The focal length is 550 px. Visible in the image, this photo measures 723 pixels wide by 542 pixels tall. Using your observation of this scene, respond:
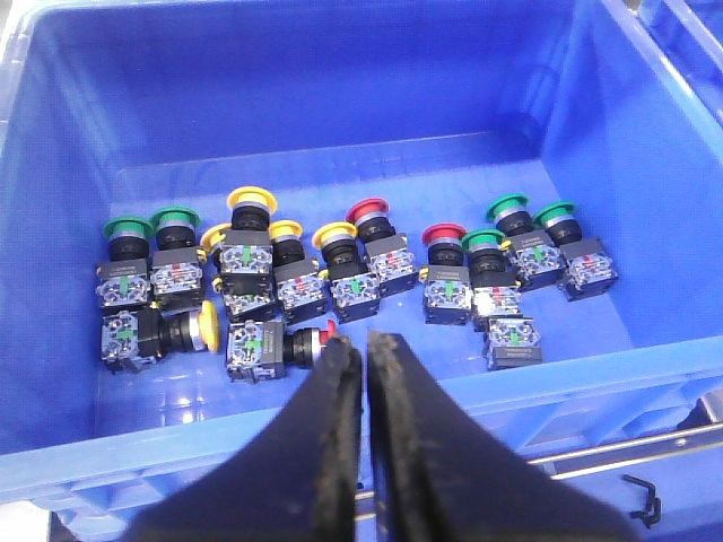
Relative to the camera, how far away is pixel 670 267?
1.246ft

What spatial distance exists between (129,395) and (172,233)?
123 millimetres

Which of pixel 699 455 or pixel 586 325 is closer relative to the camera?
pixel 699 455

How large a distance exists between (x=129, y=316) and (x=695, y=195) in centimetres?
38.3

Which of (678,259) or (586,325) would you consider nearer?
(678,259)

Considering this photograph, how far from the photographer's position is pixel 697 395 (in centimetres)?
30.1

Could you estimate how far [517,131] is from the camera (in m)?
0.560

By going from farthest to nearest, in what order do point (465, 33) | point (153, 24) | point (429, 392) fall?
point (465, 33) > point (153, 24) > point (429, 392)

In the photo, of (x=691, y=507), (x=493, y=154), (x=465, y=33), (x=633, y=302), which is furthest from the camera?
(x=493, y=154)

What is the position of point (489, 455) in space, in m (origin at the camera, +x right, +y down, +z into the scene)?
(0.015, 0.025, 0.067)

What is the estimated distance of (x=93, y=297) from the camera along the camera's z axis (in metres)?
0.405

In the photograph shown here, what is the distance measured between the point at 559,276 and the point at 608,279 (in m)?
0.035

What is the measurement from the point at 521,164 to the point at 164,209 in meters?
0.330

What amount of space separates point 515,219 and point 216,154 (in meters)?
0.275

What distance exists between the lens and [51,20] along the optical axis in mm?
379

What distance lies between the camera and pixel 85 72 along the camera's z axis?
418mm

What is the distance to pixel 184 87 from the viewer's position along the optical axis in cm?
44.8

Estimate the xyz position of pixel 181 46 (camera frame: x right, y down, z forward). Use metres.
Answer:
(-0.135, -0.149, 0.417)

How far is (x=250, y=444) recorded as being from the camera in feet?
0.232

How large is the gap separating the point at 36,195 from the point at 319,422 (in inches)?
12.97

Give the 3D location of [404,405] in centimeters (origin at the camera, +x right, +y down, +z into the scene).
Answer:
(0.6, 2.4, 8.2)

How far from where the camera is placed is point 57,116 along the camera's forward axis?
38.7cm

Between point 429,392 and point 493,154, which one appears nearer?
point 429,392
